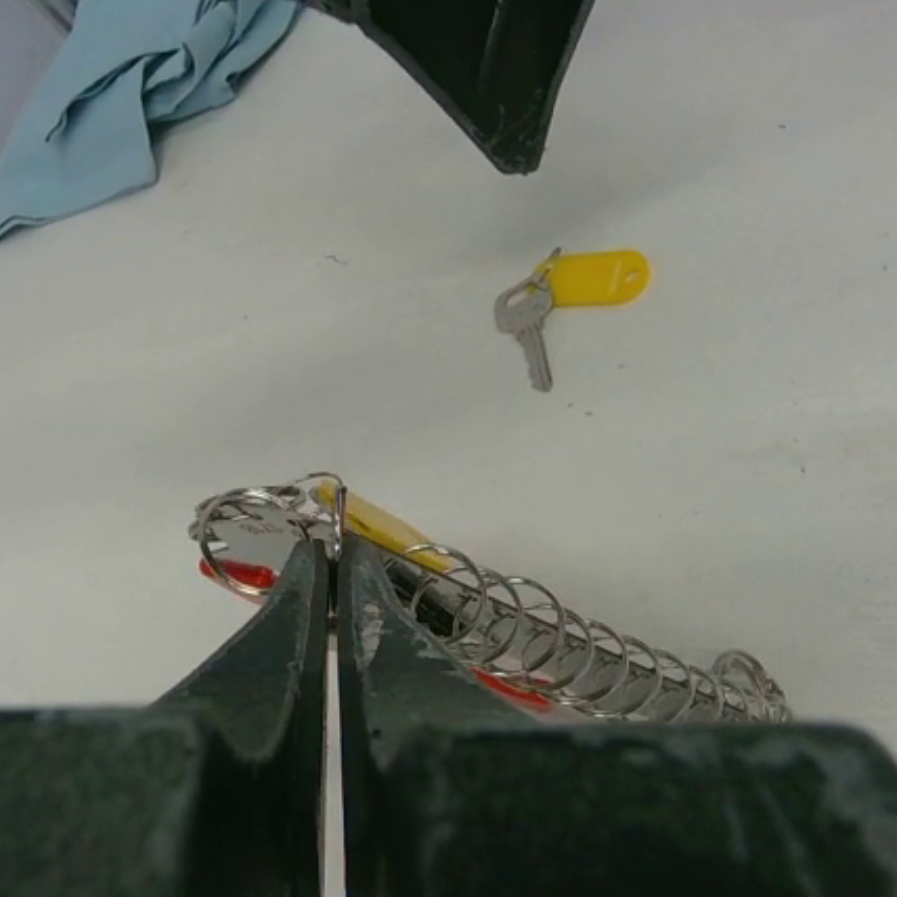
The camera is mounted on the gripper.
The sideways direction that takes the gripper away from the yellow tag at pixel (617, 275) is left.
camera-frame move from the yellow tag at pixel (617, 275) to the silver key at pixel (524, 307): 3.1 centimetres left, 0.9 centimetres down and 1.7 centimetres forward
